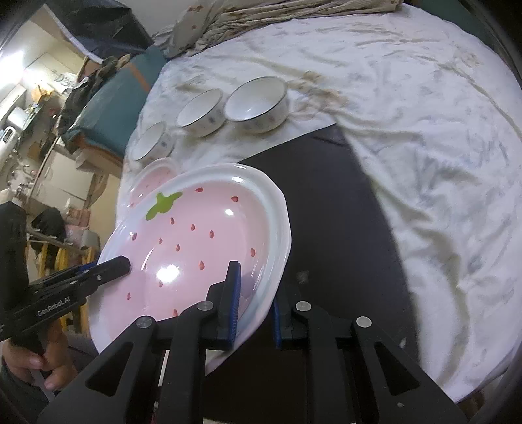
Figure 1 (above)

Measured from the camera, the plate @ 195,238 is 174mm away.
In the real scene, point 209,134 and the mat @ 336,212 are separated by 285mm, point to point.
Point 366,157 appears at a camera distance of 218mm.
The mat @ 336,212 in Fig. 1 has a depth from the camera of 215mm.
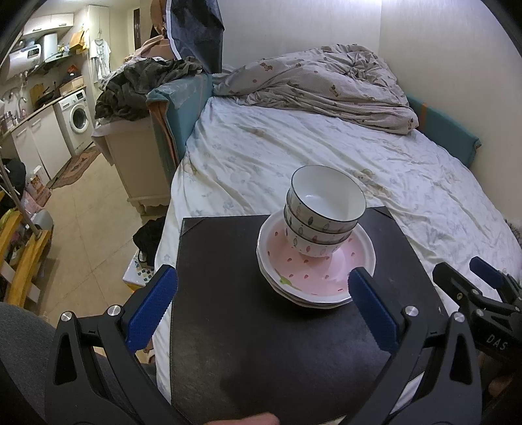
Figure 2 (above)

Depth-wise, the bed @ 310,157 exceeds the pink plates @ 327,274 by 288mm.
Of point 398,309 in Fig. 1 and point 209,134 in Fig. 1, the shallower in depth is point 398,309 in Fig. 1.
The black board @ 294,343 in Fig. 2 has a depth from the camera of 231mm.
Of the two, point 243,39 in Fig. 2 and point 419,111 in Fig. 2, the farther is point 243,39 in Fig. 2.
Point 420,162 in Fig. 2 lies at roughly 640mm from the camera.
